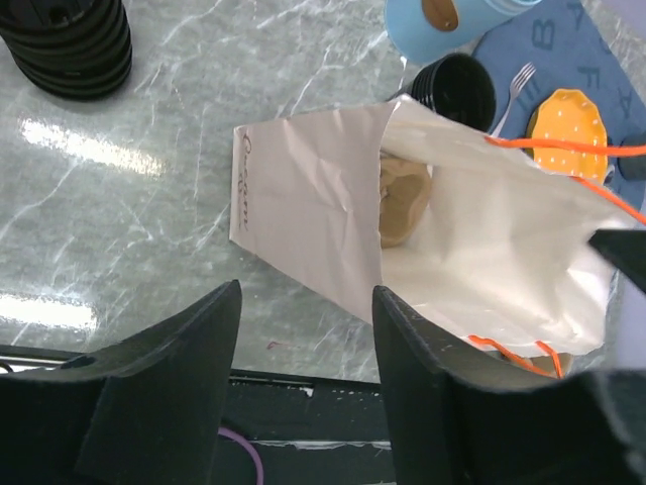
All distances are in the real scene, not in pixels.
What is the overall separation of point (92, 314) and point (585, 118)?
0.776m

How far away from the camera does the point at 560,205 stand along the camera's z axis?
287mm

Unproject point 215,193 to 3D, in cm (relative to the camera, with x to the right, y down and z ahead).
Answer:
(-11.1, -5.4, 41.3)

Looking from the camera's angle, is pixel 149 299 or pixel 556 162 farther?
pixel 556 162

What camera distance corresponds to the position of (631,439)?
0.100 feet

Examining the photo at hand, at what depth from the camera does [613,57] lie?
2.325 feet

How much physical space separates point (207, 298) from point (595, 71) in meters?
0.826

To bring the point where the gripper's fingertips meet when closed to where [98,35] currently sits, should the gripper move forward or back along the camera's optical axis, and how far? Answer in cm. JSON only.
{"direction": "forward", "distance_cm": 13.5}

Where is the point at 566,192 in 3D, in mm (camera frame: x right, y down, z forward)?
(174, -37, 278)

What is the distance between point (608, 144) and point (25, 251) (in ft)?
2.886

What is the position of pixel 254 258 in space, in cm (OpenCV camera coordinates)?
(-7.3, 1.4, 43.5)

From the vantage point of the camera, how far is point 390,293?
0.429 ft

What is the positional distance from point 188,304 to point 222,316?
0.306 m

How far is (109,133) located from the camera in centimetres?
36.9

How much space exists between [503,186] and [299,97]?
9.75 inches

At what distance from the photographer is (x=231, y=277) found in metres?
0.424

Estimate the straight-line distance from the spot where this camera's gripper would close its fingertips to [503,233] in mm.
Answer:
242

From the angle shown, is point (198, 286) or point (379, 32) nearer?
point (198, 286)

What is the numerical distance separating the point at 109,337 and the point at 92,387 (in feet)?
1.214

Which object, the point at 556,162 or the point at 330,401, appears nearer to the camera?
the point at 330,401

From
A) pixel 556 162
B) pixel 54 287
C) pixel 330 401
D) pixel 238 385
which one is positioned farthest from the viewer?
pixel 556 162

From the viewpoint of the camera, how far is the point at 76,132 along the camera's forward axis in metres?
0.357

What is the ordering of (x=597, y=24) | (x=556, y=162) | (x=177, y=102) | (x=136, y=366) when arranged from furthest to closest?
(x=597, y=24)
(x=556, y=162)
(x=177, y=102)
(x=136, y=366)

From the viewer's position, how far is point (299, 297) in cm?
45.9

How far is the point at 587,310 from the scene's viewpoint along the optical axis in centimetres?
28.4

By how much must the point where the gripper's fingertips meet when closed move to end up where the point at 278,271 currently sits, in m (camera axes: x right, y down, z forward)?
(-0.043, 0.012, 0.297)

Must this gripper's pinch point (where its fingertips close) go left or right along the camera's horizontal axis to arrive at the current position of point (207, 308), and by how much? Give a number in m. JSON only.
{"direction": "left", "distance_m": 0.027}
